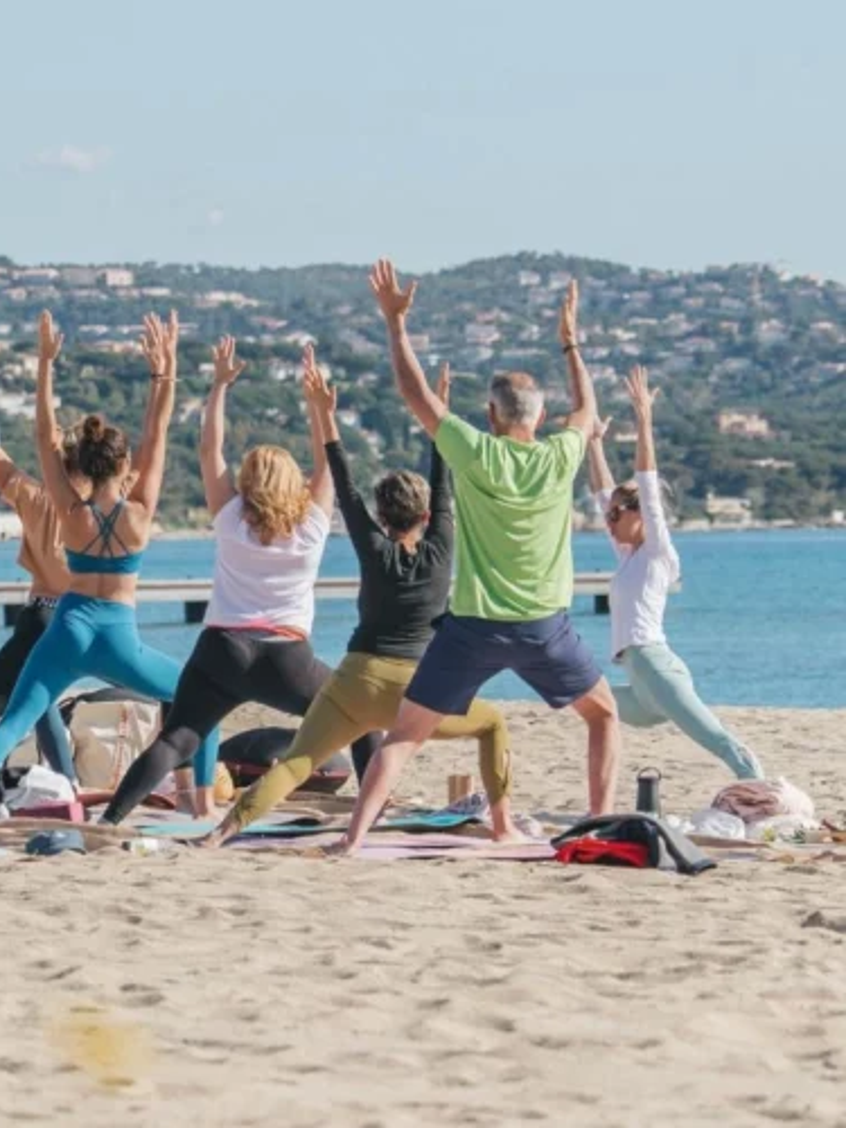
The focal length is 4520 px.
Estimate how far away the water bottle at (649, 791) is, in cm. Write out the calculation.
Opposite edges: (648, 768), (647, 814)
Real size ≈ 16.8 cm
Size in the image = √((648 - 647)² + (814 - 768)²) = 46 px
Depth = focal length × real size / size in the image = 4520 × 16.8 / 46 = 1650.8 cm
